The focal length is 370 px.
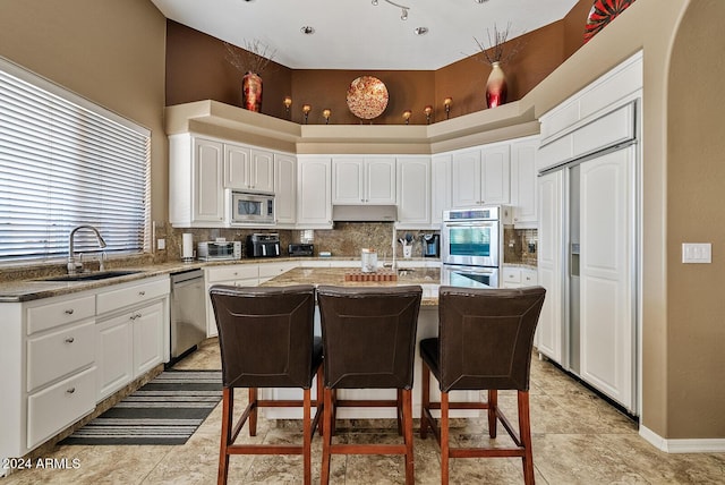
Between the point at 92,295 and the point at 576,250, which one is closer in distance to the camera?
the point at 92,295

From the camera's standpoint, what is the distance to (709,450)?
2029mm

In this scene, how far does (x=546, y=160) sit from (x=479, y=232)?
1113 millimetres

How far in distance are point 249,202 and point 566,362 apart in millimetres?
3795

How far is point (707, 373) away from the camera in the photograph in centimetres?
204

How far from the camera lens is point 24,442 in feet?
6.06

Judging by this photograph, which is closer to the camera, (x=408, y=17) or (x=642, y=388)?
(x=642, y=388)

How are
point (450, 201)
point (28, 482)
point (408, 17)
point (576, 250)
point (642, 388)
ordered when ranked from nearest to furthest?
point (28, 482)
point (642, 388)
point (576, 250)
point (408, 17)
point (450, 201)

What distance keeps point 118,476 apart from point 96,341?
0.86 meters

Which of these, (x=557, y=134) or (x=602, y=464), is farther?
(x=557, y=134)

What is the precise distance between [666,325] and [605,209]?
0.86 metres

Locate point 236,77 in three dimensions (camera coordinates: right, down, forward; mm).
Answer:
(-1634, -2132, 4750)

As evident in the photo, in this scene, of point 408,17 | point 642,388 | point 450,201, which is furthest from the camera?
point 450,201

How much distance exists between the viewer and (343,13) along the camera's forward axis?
3.98 m

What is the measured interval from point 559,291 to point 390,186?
266 centimetres

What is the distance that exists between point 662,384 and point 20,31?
450 centimetres

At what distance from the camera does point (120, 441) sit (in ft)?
7.14

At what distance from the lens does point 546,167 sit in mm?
3396

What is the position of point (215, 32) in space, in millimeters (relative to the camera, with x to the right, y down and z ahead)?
(-1757, -2517, 4398)

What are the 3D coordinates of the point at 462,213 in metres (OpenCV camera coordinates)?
(1.21, -0.35, 4.43)

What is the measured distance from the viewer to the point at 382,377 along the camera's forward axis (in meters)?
1.69

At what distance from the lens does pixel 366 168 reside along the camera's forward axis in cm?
514

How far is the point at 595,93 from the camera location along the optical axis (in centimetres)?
265
